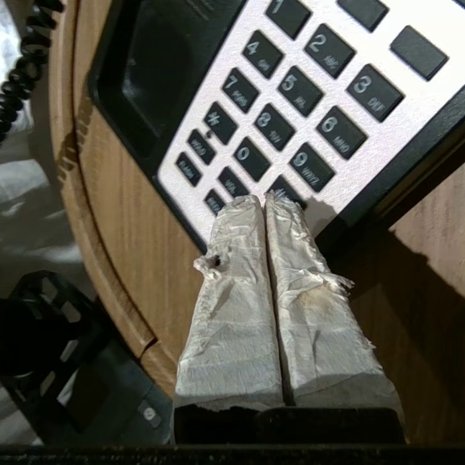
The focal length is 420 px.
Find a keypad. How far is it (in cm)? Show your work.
Pixel: (299, 91)
Edge pixels: (284, 76), (315, 106)
Span in the image = √((315 − 284)² + (106 − 76)²) = 43 px
Real span ≈ 1.4 cm
Depth = focal length × real span ÷ span in the image = 420 × 1.4 ÷ 43 = 13.7 cm
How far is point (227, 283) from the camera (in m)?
0.091
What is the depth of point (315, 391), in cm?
7.1
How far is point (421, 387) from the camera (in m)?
0.169
